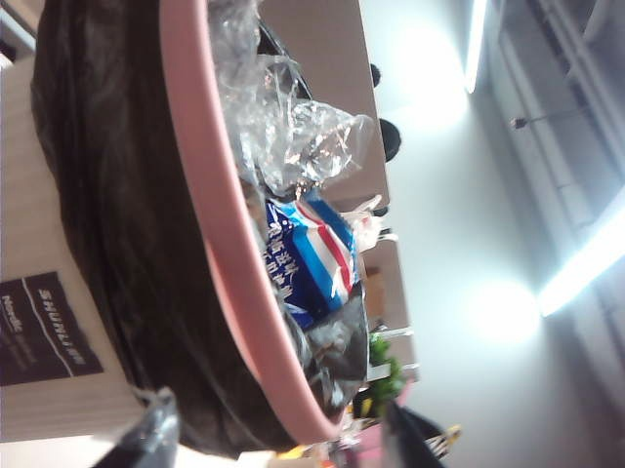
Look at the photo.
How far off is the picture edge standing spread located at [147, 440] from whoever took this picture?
Maybe 8.5 cm.

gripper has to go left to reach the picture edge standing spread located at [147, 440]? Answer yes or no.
yes

